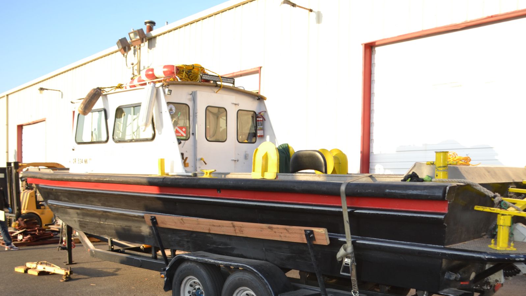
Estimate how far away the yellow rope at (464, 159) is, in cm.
508.6
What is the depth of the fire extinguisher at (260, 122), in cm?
690.6
